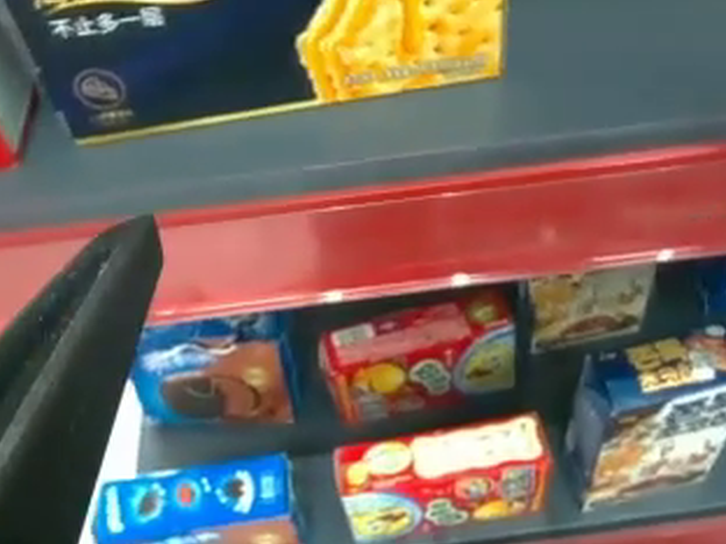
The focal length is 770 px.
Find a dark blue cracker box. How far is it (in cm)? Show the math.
Position in the image: (191, 524)
Edge pixels: (97, 539), (294, 506)
Span in the image = √((294 - 97)² + (539 - 506)²) = 200 px
True span ≈ 13.3 cm
Distance from the camera = focal length · true span / span in the image = 770 · 13.3 / 200 = 51.2 cm
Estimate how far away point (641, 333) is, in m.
0.65
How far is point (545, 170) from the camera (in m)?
0.25
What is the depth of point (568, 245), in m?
0.27
